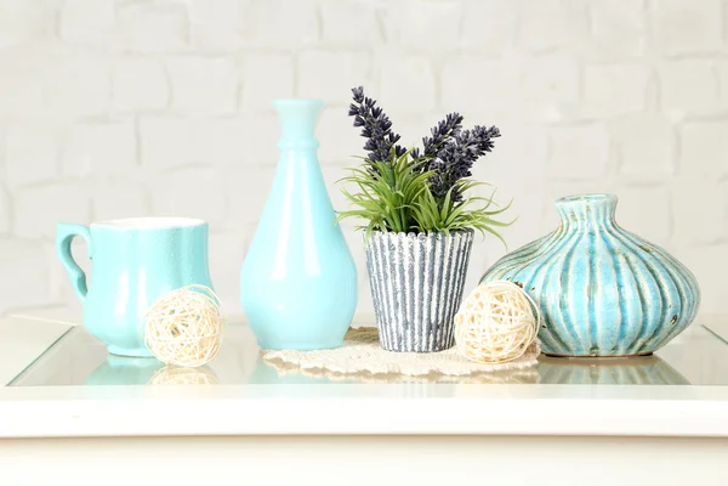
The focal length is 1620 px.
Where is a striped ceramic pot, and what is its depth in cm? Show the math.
Position in the image: (602, 284)
Endpoints: (519, 248), (687, 323)
Apparent size = √((687 - 519)² + (323 - 248)²) = 184 px
Real size ≈ 13.1 cm
Distance = focal length · real size / apparent size = 1620 · 13.1 / 184 = 115.3 cm
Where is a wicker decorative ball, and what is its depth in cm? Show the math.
Position in the image: (496, 323)
Endpoints: (458, 351), (530, 298)
Apparent size = √((530 - 458)² + (351 - 298)²) = 89 px
Real size ≈ 6.3 cm
Distance = focal length · real size / apparent size = 1620 · 6.3 / 89 = 114.7 cm
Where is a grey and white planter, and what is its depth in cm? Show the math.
Position in the image: (417, 287)
Endpoints: (409, 351), (424, 235)
Apparent size = √((424 - 409)² + (351 - 235)²) = 117 px
Real size ≈ 8.5 cm
Distance = focal length · real size / apparent size = 1620 · 8.5 / 117 = 117.7 cm
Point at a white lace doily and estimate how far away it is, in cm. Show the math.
Position in the image: (394, 363)
Endpoints: (261, 354), (535, 373)
Apparent size = √((535 - 261)² + (373 - 354)²) = 275 px
Real size ≈ 19.3 cm
Distance = focal length · real size / apparent size = 1620 · 19.3 / 275 = 113.7 cm
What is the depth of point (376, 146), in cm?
117.5
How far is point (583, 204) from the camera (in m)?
1.182
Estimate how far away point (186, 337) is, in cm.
112.6
